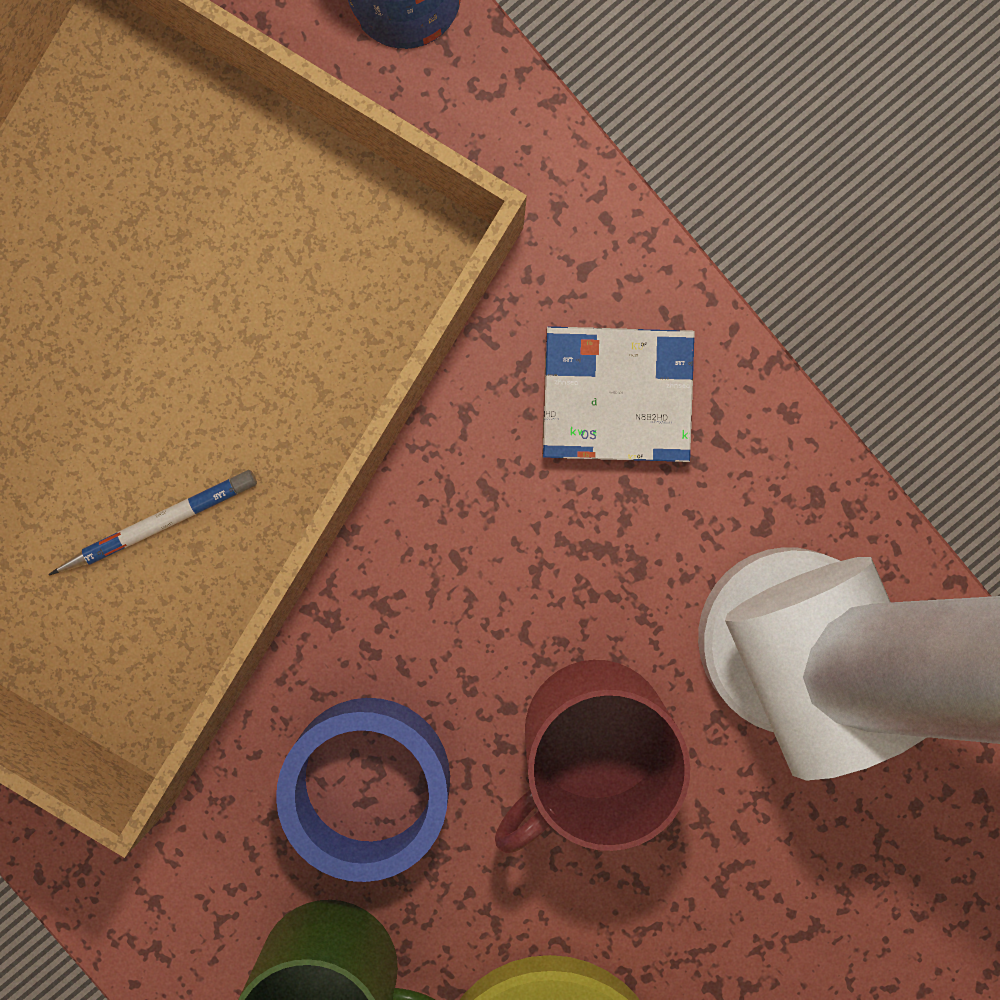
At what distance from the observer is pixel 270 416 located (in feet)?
2.95

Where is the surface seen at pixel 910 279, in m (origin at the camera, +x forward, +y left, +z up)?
(1.553, -0.418, 0.225)

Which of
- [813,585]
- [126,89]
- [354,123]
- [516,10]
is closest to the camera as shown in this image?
[813,585]

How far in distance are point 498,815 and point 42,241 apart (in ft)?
1.42

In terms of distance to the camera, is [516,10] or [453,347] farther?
[516,10]

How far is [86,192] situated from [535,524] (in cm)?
32.8

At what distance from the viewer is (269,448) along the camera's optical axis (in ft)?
2.95

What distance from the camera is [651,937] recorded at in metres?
0.91

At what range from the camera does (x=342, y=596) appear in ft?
2.97

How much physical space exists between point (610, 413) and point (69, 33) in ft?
1.27

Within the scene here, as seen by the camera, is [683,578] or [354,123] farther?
[683,578]

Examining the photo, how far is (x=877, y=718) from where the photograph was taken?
2.305 feet

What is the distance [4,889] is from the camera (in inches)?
62.09

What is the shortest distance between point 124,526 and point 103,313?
12.6cm

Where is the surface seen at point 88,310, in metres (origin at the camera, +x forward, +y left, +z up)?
(0.896, 0.242, 0.112)

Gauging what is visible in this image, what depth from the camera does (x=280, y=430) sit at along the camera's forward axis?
89.9 centimetres

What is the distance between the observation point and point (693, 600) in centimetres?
90.6

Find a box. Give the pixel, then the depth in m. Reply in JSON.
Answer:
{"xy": [618, 394], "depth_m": 0.875}
